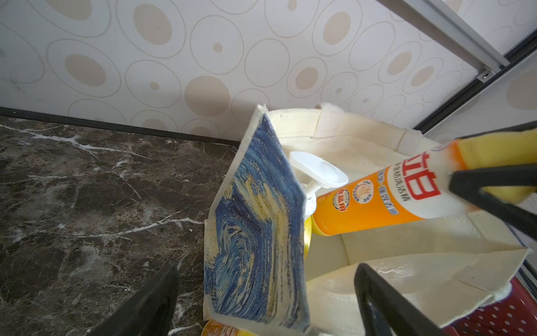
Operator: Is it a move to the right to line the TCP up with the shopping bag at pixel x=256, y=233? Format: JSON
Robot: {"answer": false}
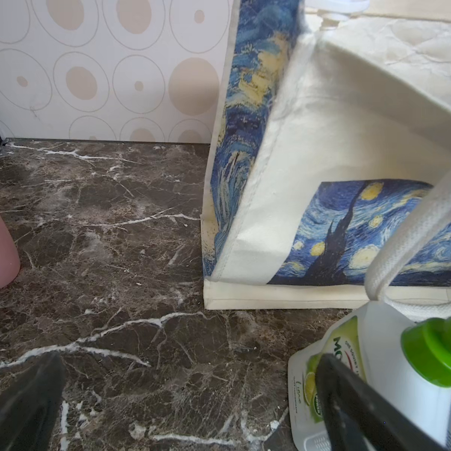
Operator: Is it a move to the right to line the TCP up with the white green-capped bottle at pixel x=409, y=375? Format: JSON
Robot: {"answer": true}
